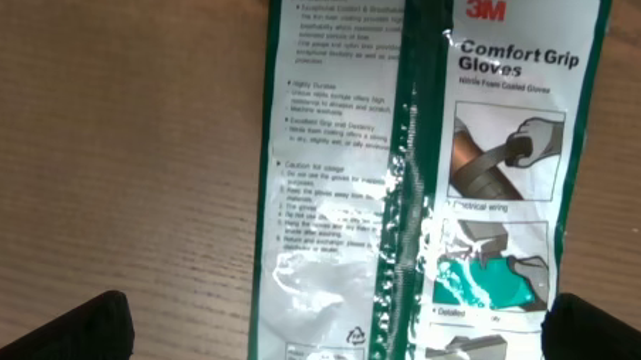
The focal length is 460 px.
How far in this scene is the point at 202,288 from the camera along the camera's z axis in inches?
8.52

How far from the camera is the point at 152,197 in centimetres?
21.0

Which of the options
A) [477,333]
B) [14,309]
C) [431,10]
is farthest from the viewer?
[14,309]

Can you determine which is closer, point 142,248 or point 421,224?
point 421,224

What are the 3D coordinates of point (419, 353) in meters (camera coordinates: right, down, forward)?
(0.043, 0.075, 0.201)

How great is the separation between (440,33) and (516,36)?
0.031 meters

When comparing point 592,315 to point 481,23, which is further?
point 481,23

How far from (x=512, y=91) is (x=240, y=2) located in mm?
119

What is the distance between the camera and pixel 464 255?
0.192 metres

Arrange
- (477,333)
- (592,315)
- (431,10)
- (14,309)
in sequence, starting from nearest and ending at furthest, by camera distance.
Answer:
(592,315), (431,10), (477,333), (14,309)

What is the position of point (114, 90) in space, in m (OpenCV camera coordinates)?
(-0.091, -0.040, 0.203)

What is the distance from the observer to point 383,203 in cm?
19.0

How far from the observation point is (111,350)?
9.3 cm

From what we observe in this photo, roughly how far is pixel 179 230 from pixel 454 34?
14.6 centimetres

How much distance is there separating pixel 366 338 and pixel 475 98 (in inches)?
4.36

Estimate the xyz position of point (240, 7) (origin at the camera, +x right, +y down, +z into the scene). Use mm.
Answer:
(-34, -74, 195)

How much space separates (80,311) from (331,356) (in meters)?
0.139

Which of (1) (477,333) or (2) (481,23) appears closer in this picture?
(2) (481,23)

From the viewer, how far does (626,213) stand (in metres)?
0.203

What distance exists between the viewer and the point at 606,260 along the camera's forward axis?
207mm

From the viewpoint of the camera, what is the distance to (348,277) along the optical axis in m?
0.198

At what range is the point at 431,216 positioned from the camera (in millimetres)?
189

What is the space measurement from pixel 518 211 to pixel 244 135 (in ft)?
0.398
